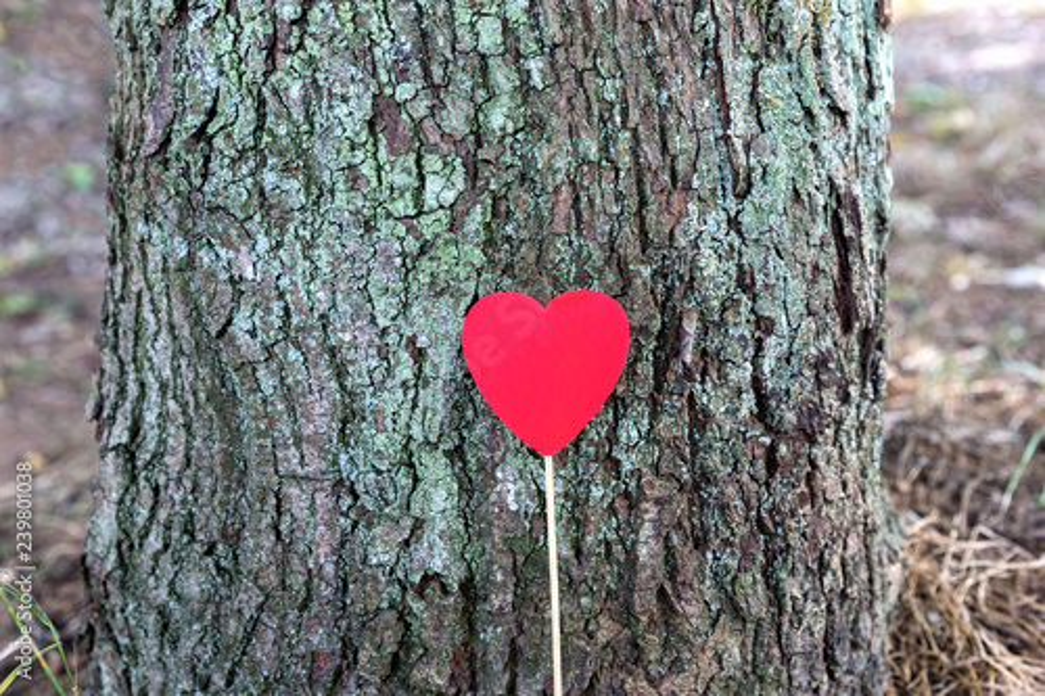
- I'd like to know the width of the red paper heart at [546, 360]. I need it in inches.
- 3.1 inches
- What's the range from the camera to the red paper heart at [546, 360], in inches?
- 22.7 inches
